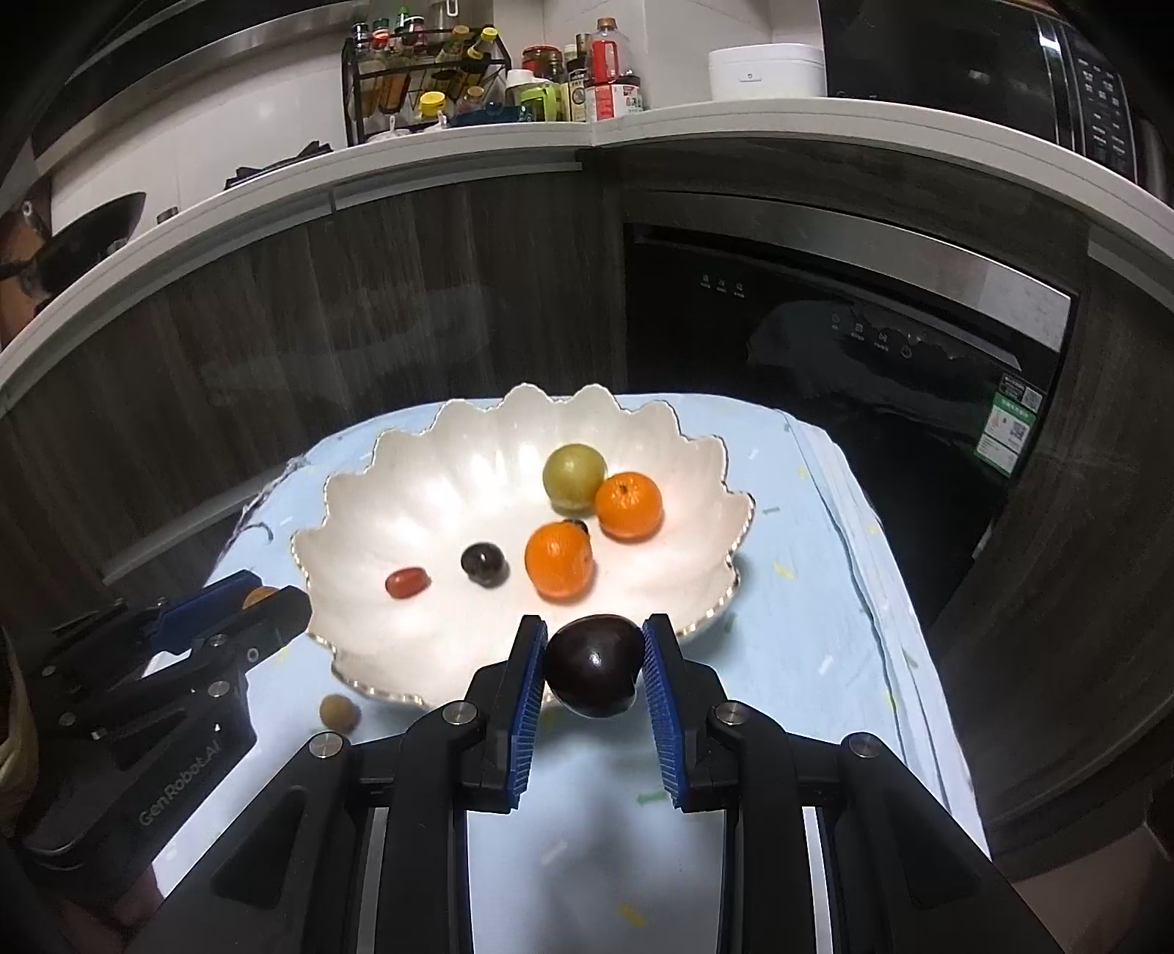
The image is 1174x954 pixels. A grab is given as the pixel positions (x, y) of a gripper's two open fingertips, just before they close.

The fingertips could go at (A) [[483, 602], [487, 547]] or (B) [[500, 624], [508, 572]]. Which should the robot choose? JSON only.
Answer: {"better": "A", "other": "finger_hits_object"}

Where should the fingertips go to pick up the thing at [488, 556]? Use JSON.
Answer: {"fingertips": [[457, 576], [513, 578]]}

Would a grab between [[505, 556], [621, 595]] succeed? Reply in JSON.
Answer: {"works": true}

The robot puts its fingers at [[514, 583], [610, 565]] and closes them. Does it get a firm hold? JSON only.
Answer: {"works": true}

